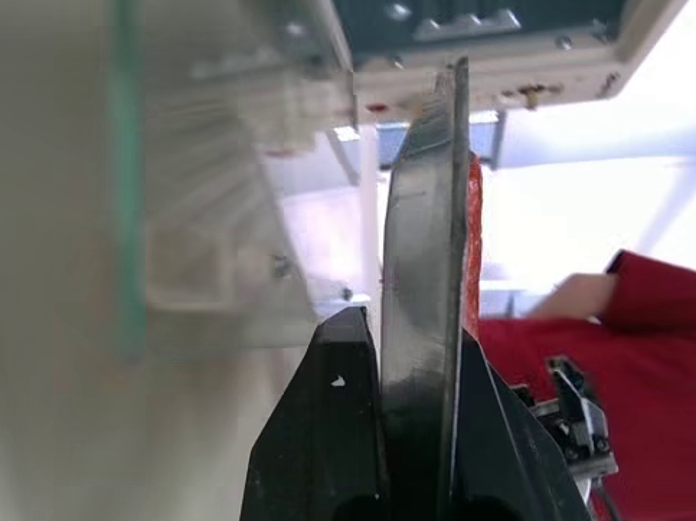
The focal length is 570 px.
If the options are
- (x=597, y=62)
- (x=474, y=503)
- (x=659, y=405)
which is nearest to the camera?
(x=474, y=503)

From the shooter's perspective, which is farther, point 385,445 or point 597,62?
point 597,62

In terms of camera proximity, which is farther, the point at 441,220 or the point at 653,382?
the point at 653,382

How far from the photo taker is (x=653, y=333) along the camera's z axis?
3.189 feet

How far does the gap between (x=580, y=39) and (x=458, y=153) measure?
0.944 ft

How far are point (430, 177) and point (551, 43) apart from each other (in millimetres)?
286

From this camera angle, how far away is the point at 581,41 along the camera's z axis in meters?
0.309

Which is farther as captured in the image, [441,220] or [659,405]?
[659,405]

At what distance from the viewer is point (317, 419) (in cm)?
6.7

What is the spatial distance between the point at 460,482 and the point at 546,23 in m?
0.302

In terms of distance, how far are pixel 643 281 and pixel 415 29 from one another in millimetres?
838

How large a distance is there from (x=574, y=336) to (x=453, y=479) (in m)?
0.986

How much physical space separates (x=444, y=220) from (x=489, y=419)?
24 millimetres

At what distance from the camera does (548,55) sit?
1.030ft

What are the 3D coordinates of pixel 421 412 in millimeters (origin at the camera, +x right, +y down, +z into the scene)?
(8, 17, 63)

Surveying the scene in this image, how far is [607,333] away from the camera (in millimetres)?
983

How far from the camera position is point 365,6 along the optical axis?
28.9 centimetres

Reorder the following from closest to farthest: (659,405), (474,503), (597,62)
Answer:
(474,503) → (597,62) → (659,405)

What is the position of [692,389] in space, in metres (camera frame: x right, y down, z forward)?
(0.540, 0.203, 0.895)

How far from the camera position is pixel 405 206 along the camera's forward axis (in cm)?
7.0

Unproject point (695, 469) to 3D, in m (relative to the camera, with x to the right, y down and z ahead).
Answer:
(0.525, 0.318, 0.857)

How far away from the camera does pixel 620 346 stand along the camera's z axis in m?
0.951

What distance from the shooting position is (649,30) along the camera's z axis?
0.899ft
